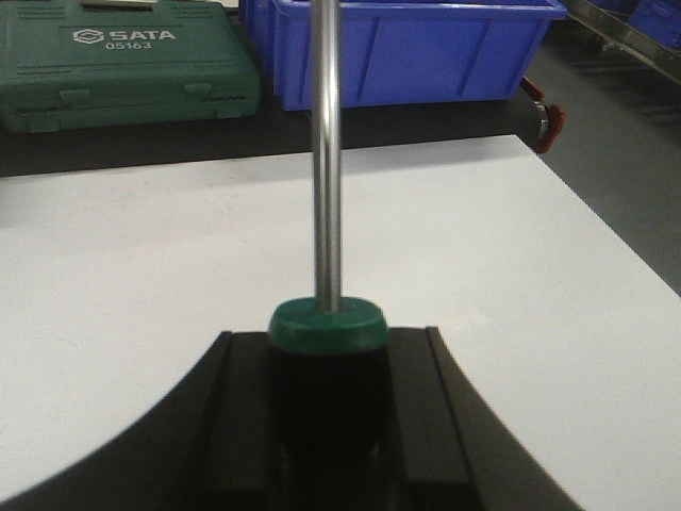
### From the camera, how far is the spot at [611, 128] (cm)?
250.3

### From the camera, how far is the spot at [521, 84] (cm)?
102.6

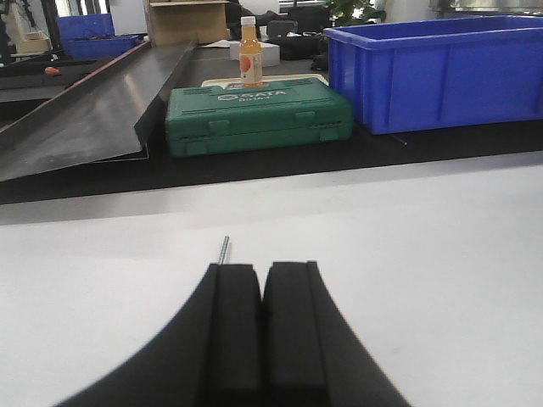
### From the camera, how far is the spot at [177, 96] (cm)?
86.1

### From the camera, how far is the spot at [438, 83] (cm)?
75.8

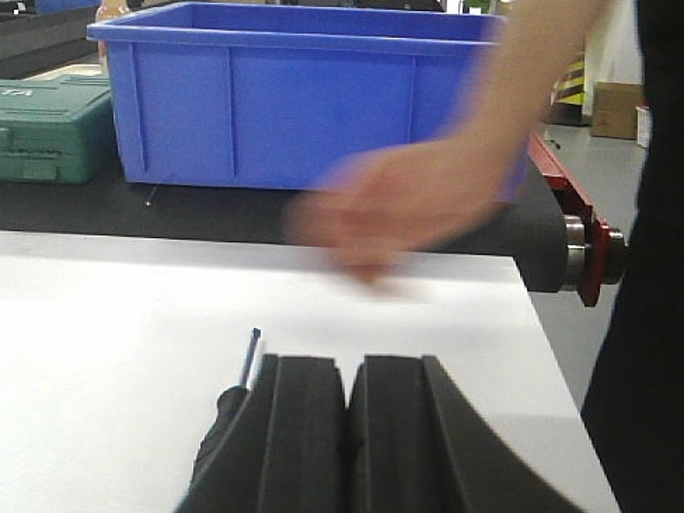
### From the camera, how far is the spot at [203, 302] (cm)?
61.7

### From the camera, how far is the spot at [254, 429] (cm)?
9.4

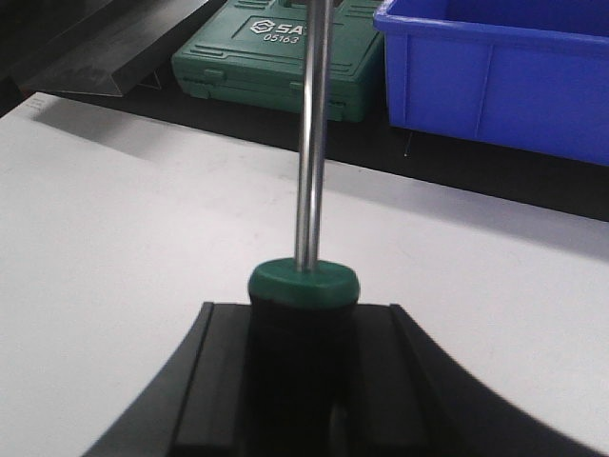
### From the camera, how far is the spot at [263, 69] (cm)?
72.2

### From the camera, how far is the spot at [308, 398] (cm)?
10.6

